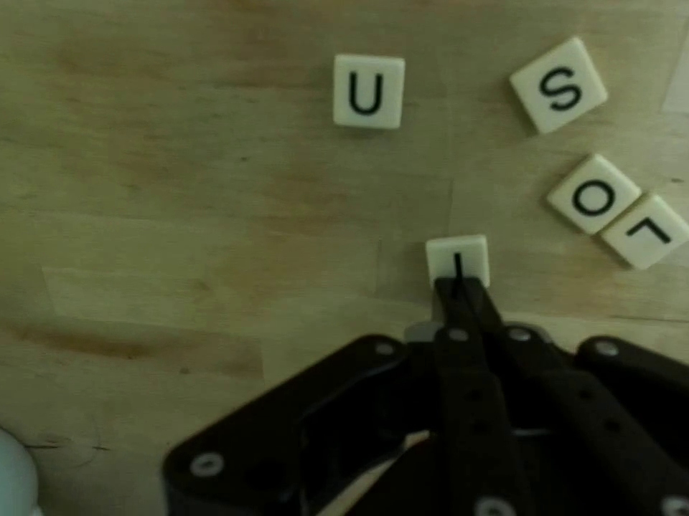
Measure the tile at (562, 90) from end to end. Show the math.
Physical size ~ 1.9 cm
Edge pixels: (542, 55), (578, 117)
Size in the image = sqrt((578 - 542)**2 + (117 - 55)**2) = 72 px
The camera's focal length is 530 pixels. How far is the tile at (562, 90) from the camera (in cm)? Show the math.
Depth = focal length * physical size / size in the image = 530 * 1.9 / 72 = 14.0 cm
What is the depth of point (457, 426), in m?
0.087
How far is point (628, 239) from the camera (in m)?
0.155
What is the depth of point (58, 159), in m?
0.169
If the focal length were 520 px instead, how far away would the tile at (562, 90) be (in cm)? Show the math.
Depth = focal length * physical size / size in the image = 520 * 1.9 / 72 = 13.7 cm
